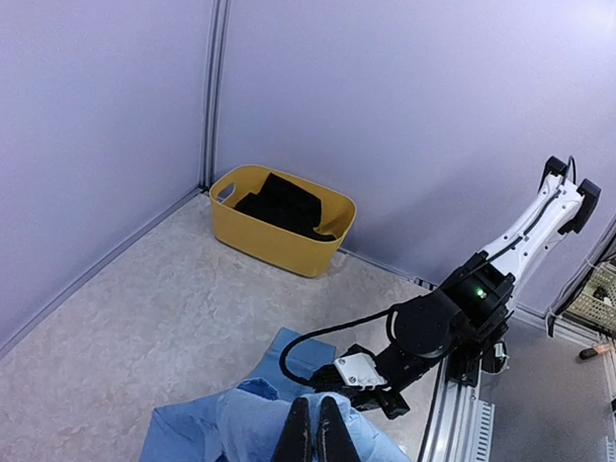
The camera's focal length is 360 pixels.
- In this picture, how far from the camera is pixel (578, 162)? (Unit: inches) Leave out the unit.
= 23.2
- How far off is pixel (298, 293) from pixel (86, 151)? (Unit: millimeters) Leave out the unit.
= 506
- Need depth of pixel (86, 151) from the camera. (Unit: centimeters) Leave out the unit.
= 55.8
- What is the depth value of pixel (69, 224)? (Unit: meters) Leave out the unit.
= 0.577
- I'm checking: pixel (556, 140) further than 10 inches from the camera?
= Yes
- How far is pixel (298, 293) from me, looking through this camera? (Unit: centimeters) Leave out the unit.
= 73.2
